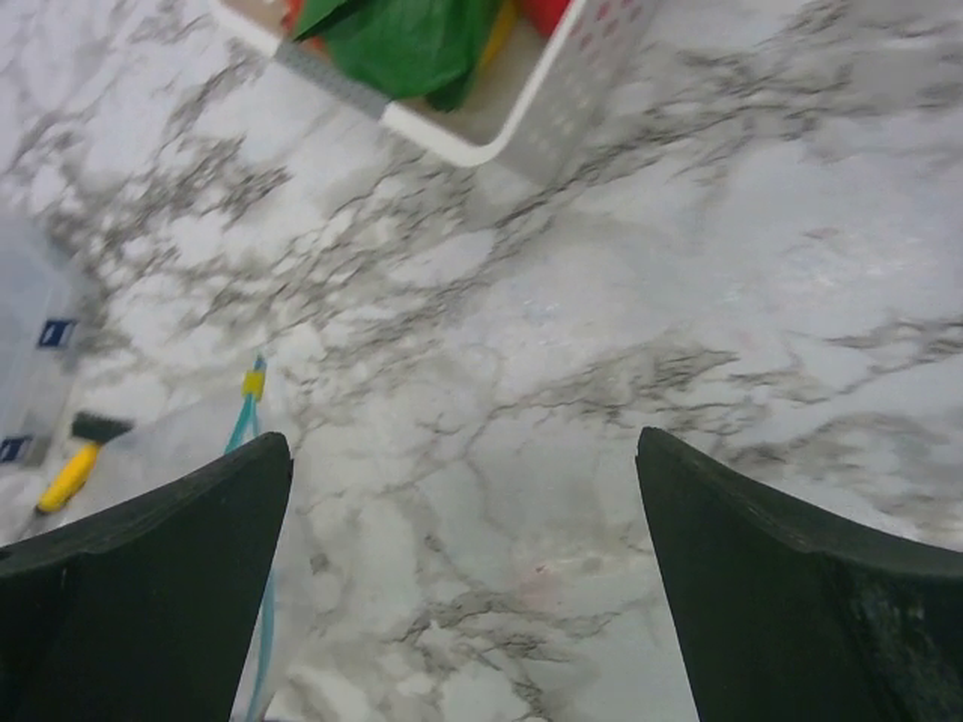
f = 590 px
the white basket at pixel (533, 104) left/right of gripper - right
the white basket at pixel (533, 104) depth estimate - 25 cm
